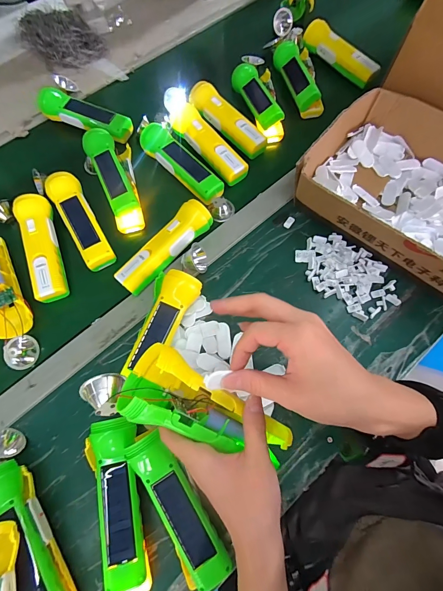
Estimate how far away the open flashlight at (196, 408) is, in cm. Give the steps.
Endpoints: (144, 352), (286, 449)
True span: about 15.5 cm
Apparent span = sqrt((286 - 144)^2 + (449 - 352)^2) = 172 px
Focal length: about 310 px
Distance from the camera = focal length * true span / apparent span = 310 * 15.5 / 172 = 27.9 cm
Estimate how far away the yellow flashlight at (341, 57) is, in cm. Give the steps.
Endpoints: (306, 27), (370, 80)
True span: about 16.0 cm
Apparent span = sqrt((370 - 306)^2 + (80 - 27)^2) = 83 px
Distance from the camera = focal length * true span / apparent span = 310 * 16.0 / 83 = 59.8 cm
